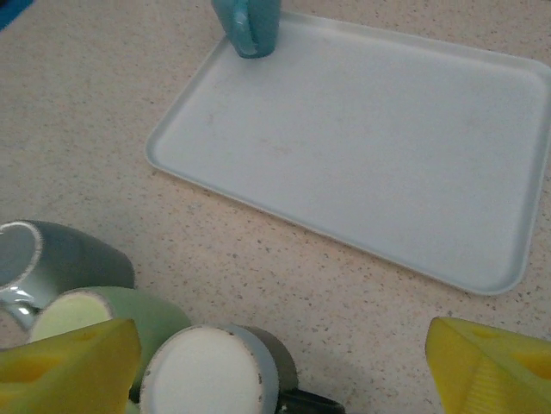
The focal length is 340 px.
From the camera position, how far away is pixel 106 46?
1.549 feet

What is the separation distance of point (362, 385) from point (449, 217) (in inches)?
6.42

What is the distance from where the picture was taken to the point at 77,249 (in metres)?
0.26

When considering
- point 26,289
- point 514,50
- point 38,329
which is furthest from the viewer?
point 514,50

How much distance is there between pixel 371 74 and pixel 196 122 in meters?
0.21

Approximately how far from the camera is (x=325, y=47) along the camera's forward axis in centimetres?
41.3

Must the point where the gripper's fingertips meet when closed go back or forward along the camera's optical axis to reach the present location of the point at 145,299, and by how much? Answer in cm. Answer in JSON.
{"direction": "forward", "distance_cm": 14.7}

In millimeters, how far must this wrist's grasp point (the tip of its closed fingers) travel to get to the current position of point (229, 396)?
105

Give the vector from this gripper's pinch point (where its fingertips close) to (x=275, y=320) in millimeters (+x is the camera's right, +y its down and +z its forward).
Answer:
(-2, 58, 193)

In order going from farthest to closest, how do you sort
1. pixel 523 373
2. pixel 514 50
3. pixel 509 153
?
pixel 514 50 > pixel 509 153 > pixel 523 373

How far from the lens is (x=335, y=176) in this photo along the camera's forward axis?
335 mm

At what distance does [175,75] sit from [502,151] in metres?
0.38

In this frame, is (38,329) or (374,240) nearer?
(38,329)

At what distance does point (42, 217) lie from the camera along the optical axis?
36.0 cm

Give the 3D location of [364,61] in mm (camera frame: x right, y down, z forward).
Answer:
(103, -175, 394)

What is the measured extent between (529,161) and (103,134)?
0.46 m

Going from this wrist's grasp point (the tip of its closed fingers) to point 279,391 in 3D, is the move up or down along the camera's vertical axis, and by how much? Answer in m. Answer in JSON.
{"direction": "down", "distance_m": 0.078}

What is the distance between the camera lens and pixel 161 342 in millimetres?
229

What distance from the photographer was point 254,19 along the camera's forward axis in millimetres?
354

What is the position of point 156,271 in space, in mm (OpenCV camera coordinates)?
(-114, 57, 318)

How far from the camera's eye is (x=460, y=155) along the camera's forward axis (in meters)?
0.33

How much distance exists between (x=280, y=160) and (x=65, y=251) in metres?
0.21

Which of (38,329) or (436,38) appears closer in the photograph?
(38,329)

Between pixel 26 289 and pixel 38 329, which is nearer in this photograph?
pixel 38 329

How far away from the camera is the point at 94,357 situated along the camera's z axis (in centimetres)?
7.3

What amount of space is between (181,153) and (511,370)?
0.35 meters

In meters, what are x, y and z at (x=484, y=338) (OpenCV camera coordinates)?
(0.047, 0.029, 0.076)
